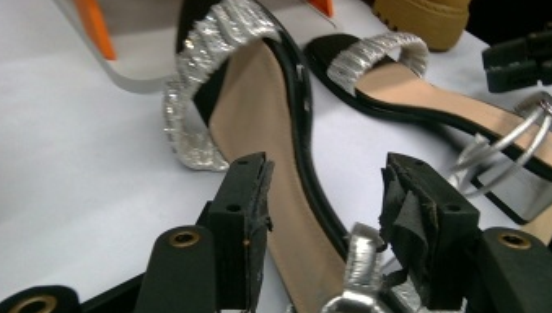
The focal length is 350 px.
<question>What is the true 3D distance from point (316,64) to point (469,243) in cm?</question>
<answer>26.6</answer>
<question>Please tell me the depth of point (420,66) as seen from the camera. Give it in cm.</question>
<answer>33.4</answer>
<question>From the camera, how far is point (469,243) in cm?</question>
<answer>7.3</answer>
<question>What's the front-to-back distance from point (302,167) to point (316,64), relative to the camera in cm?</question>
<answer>15.5</answer>
